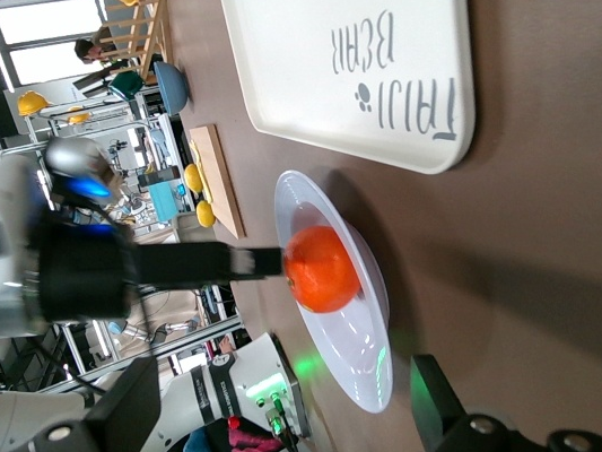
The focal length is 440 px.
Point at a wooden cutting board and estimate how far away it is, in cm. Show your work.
Location: (204, 136)
Edge pixels: (200, 126), (230, 231)
Span in the image = √((230 - 200)² + (231 - 126)²) = 109 px
Physical span ≈ 24.0 cm
Distance from the camera = focal length · physical span / span in the image = 440 · 24.0 / 109 = 96.9 cm
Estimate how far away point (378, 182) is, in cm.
30.8
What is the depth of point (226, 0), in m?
0.486
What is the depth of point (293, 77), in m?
0.392
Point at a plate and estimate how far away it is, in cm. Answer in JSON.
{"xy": [350, 339], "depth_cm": 41.7}
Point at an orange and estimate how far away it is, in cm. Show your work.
Location: (320, 271)
Edge pixels: (300, 230), (336, 310)
Span in the image = √((336 - 300)² + (310 - 230)²) = 88 px
Physical span ≈ 7.3 cm
Distance from the camera = focal length · physical span / span in the image = 440 · 7.3 / 88 = 36.5 cm
